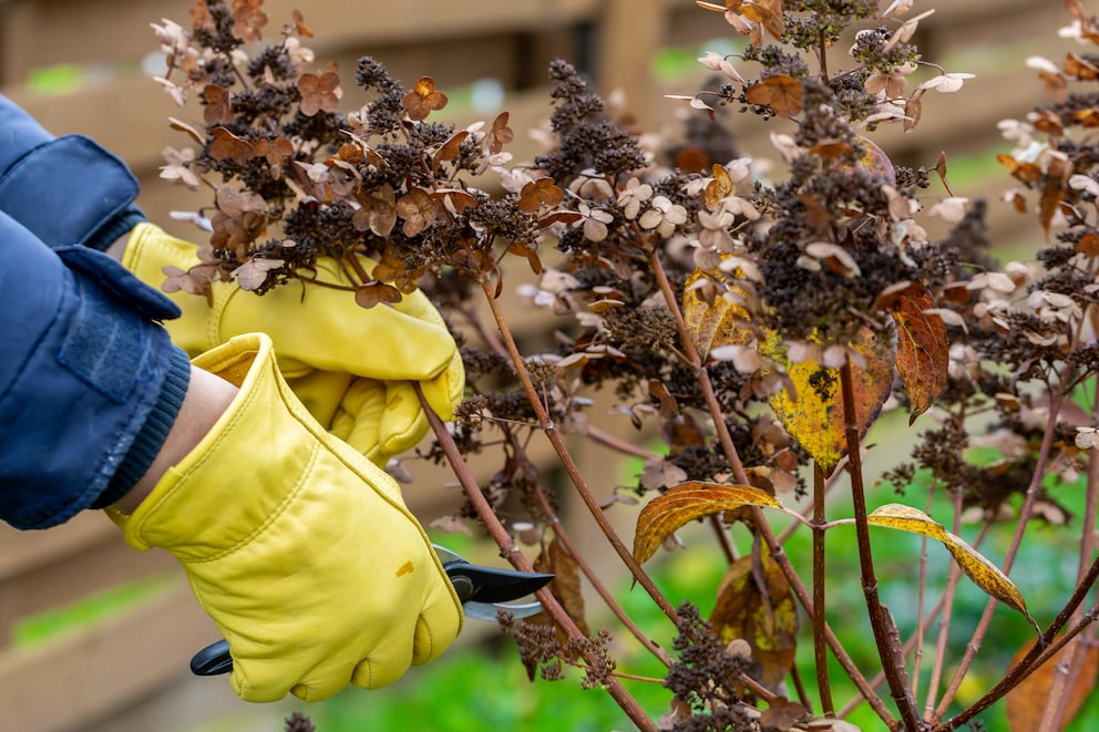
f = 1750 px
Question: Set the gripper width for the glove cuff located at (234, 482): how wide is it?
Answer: ~128 millimetres

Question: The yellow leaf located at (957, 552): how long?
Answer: ~95 millimetres

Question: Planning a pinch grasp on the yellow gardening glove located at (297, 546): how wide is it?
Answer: ~116 millimetres

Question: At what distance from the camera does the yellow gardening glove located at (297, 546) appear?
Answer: ~876 millimetres

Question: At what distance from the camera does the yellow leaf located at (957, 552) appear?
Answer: ~832 millimetres

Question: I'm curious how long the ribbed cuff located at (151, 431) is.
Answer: ~85 millimetres

